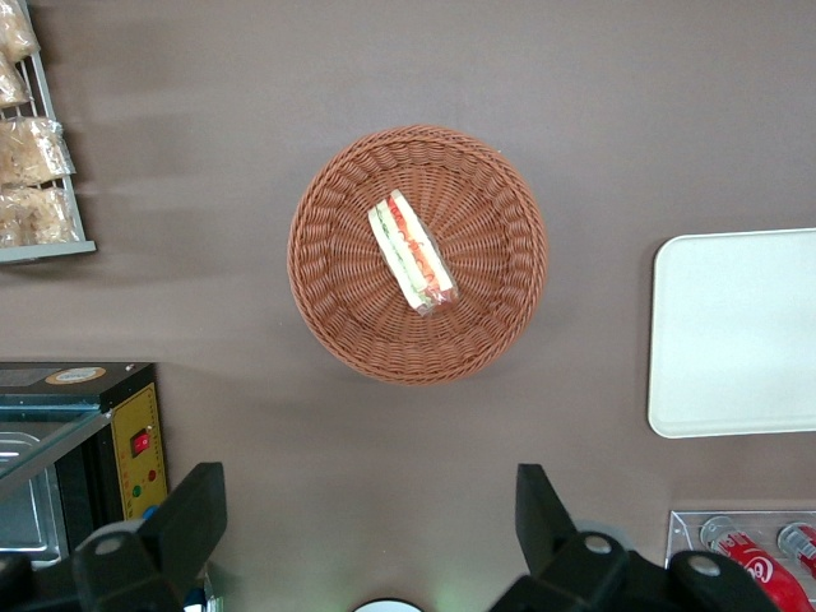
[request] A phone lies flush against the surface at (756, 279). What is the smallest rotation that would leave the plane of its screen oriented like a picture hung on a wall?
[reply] 90°.
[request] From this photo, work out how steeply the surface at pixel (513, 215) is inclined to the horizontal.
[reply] 63°.
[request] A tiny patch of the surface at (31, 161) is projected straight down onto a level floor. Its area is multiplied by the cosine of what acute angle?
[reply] 11°.
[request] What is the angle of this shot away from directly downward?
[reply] 11°.
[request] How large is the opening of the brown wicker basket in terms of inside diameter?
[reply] 275mm.
